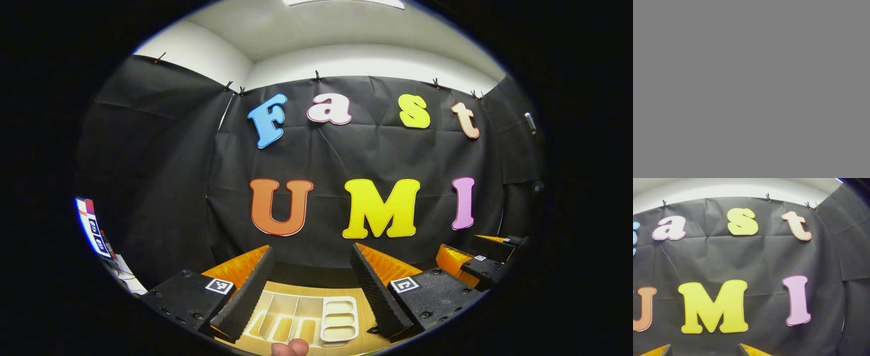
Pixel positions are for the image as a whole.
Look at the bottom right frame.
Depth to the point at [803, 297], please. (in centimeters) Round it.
64 cm.
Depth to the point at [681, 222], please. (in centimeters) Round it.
72 cm.
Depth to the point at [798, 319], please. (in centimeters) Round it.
58 cm.
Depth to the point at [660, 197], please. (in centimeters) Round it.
108 cm.
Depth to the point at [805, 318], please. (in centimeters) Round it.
58 cm.
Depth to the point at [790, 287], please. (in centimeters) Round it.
67 cm.
